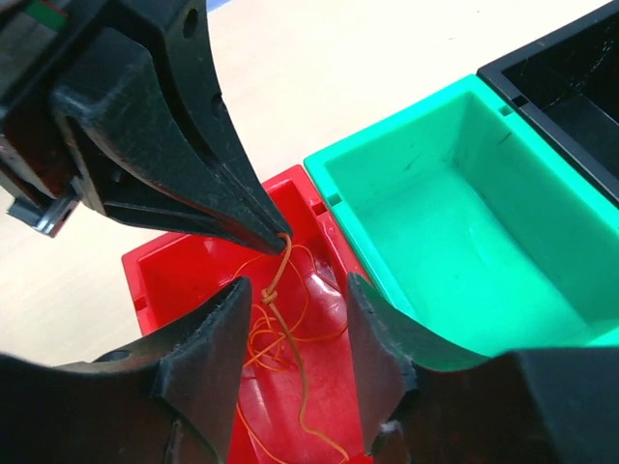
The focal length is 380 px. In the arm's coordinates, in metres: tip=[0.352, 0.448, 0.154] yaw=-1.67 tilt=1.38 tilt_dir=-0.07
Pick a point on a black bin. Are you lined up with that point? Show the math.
Black bin: at (559, 81)
Spot straight below the gripper: (334, 349)
Gap right in the image ≈ 0.171 m
Gap up in the image ≈ 0.164 m
Image right, in the arm's axes = (cos(yaw), sin(yaw)) = (cos(-1.67), sin(-1.67)) = (-0.099, -0.995)
Image up, in the arm's axes = (-sin(yaw), cos(yaw)) = (0.995, -0.099)
Move = gap right · image right + gap up · image up = 0.171 · (-0.099, -0.995) + 0.164 · (0.995, -0.099) = (0.146, -0.186) m
New position = tip + move = (0.352, 0.448) + (0.146, -0.186) = (0.498, 0.262) m
Distance to move = √(0.146² + (-0.186)²) = 0.236 m
Lined up (within 0.02 m)? 0.236 ≥ 0.02, so no
